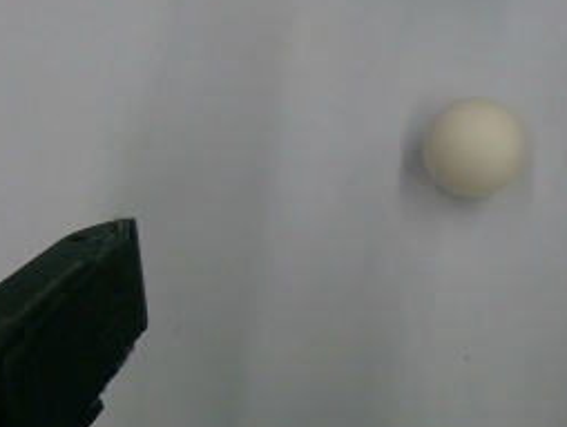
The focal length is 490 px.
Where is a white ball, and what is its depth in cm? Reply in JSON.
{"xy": [474, 146], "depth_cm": 17.9}
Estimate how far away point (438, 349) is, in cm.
20.0
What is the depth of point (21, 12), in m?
0.26
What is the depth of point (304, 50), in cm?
23.6
